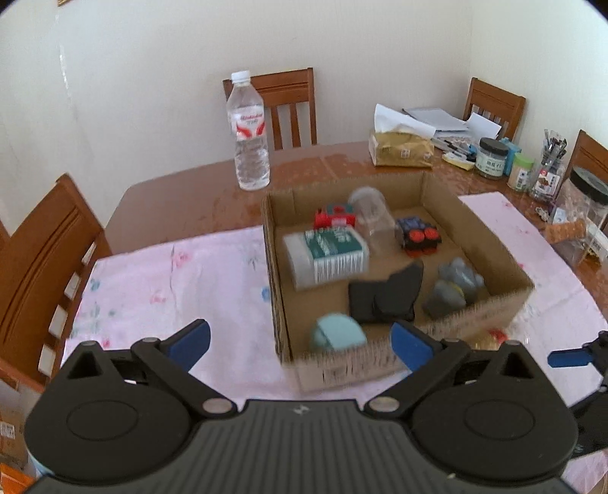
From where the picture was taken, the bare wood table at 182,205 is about 50 cm away.
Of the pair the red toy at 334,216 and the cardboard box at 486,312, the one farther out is the red toy.
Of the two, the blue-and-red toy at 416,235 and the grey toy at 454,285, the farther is the blue-and-red toy.
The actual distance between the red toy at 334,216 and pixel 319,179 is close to 22 cm.
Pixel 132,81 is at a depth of 89 cm.
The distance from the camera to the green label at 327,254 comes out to 28 cm.
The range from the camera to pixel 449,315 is 24 cm.
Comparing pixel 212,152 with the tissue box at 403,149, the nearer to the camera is the tissue box at 403,149.
